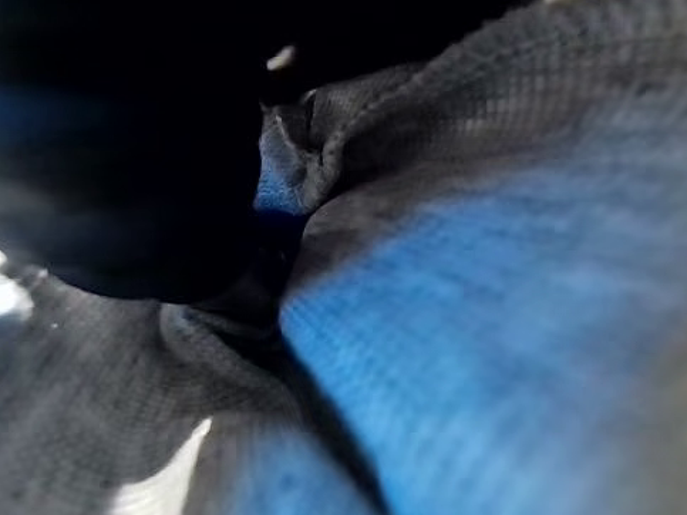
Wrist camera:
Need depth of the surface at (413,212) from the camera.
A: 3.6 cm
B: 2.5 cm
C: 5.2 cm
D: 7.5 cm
D
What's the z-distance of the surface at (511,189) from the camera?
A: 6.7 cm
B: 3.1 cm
A
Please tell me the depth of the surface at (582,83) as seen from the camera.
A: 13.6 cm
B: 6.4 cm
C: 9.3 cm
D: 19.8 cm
B
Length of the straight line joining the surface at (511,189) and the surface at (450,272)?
1.7 cm
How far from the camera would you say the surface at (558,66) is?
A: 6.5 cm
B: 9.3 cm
A
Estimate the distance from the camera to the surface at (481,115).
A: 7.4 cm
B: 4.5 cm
A
